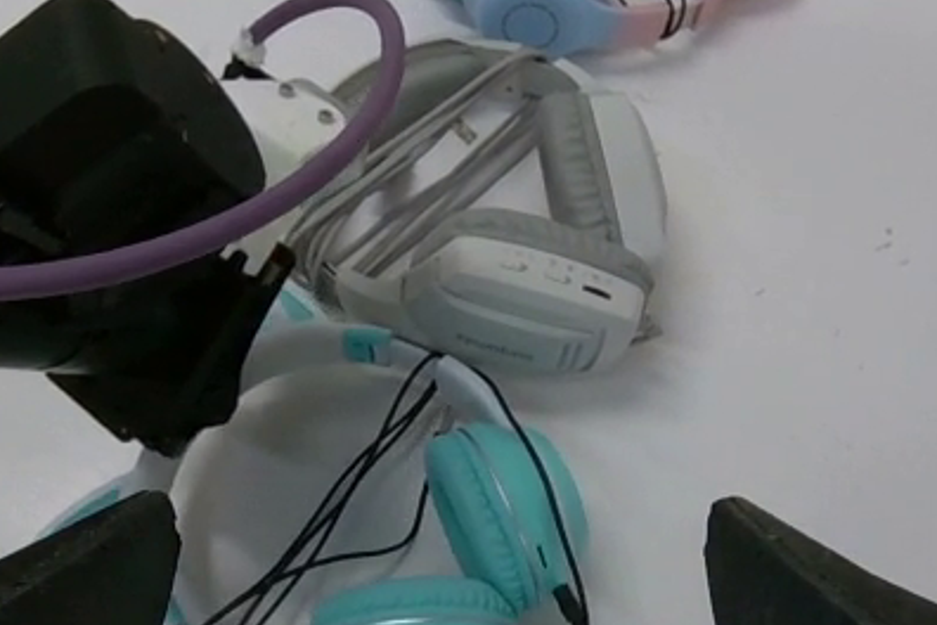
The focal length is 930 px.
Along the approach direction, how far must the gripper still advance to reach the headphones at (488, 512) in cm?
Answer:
approx. 13 centimetres
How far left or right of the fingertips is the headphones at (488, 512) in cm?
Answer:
right: 1 centimetre
